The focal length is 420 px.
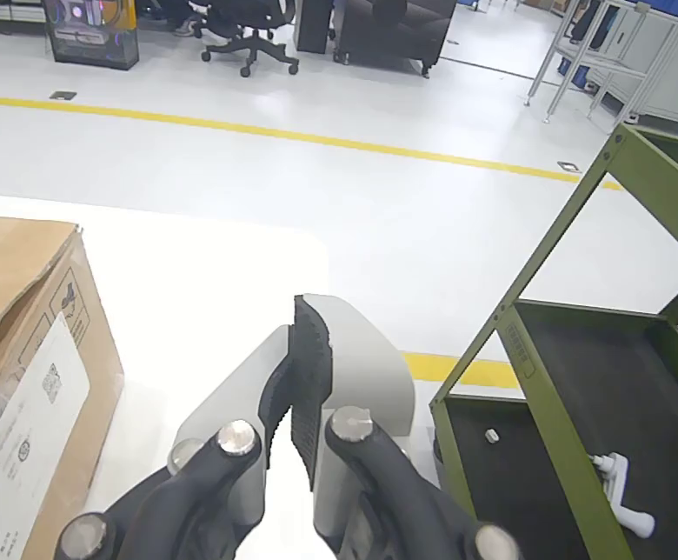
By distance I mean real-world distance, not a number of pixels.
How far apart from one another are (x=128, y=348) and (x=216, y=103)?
2.230 metres

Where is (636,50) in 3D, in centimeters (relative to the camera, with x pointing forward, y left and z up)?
(323.1, -215.4, 166.3)

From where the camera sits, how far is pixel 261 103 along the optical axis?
2438 millimetres

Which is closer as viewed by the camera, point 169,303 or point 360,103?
point 169,303

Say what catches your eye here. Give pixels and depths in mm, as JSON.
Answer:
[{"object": "green cart", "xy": [541, 255], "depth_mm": 715}]

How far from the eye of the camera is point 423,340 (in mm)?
1318

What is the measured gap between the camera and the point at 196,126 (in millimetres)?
2081

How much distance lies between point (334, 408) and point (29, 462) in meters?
0.213

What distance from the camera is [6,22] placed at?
2729 mm

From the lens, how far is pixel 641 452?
640 millimetres

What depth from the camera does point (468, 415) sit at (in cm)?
100.2

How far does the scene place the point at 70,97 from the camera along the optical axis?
207.7cm

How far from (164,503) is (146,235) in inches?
19.97

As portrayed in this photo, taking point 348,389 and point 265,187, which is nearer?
point 348,389

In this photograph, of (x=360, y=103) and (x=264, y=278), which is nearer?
(x=264, y=278)

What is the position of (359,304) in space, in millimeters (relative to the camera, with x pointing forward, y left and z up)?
(1381, -55, -84)

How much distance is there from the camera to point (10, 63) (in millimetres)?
2250

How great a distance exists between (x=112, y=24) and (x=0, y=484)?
9.541 ft
